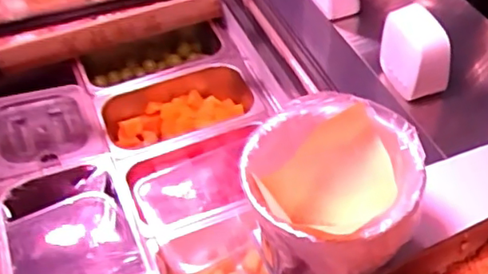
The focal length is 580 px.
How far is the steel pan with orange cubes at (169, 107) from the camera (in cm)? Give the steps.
Edge pixels: (105, 130), (248, 86)
Actual size ≈ 25.9 cm
Size in the image = √((248 - 105)² + (130 - 86)²) = 150 px
Distance = focal length × actual size / size in the image = 580 × 25.9 / 150 = 100.1 cm
